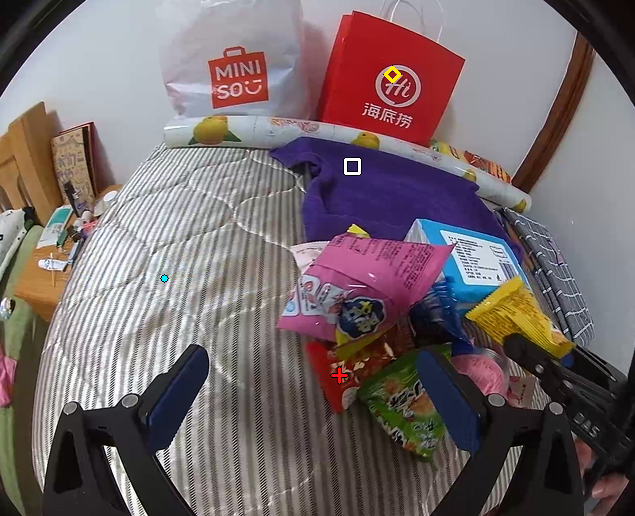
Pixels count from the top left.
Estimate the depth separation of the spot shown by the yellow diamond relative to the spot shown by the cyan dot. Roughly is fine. by 6 inches
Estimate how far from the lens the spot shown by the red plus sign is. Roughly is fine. I'd say 6 inches.
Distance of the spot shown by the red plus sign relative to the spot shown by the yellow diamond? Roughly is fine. That's roughly 18 inches.
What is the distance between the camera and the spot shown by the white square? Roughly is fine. Close to 15 inches.
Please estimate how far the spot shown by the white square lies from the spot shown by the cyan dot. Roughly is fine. About 12 inches.
